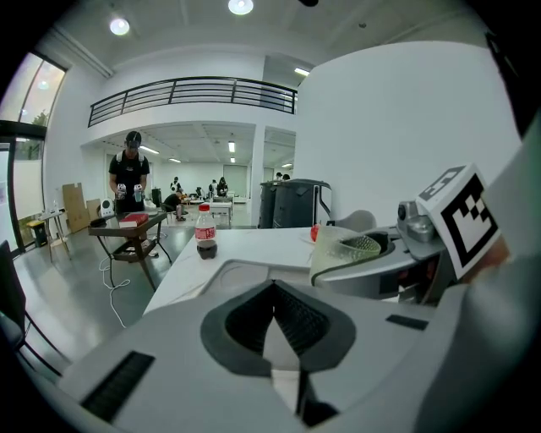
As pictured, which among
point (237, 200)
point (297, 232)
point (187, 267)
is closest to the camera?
point (187, 267)

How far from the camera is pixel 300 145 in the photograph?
17.672ft

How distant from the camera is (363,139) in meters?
2.502

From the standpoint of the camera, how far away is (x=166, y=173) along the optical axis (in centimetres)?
1048.5

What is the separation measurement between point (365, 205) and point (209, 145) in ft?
36.484

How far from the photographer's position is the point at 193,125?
18.183ft

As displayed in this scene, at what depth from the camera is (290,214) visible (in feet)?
10.247

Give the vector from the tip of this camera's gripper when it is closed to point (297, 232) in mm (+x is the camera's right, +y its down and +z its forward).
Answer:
(245, 108, 1130)

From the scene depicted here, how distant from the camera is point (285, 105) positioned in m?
5.820

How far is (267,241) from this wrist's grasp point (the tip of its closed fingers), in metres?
0.943

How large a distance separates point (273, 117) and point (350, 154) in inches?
201.49

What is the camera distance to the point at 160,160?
996.2 cm

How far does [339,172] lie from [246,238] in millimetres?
3506

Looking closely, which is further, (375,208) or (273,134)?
(273,134)

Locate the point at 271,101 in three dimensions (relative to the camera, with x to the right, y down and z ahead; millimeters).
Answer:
(-44, -6620, 5774)

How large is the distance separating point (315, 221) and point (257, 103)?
7.187 metres

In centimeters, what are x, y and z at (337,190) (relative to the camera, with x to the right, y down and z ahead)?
(191.2, -76.8, 345.4)

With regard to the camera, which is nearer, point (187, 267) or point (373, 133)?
point (187, 267)

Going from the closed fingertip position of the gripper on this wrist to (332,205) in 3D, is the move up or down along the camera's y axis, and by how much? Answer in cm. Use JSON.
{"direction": "up", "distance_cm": 41.3}

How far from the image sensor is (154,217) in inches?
91.09

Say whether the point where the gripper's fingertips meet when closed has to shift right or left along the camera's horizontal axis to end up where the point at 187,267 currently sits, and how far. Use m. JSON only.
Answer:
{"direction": "left", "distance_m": 0.505}

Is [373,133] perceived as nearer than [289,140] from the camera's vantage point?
Yes

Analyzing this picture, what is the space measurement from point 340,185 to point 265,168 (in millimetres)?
9781

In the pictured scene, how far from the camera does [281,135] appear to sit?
22.656ft

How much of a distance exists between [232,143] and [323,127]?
7.151m

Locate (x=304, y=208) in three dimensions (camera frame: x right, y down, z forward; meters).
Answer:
(0.808, -0.210, 3.123)

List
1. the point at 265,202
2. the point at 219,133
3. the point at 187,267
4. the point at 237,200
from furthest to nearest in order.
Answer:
1. the point at 237,200
2. the point at 219,133
3. the point at 265,202
4. the point at 187,267
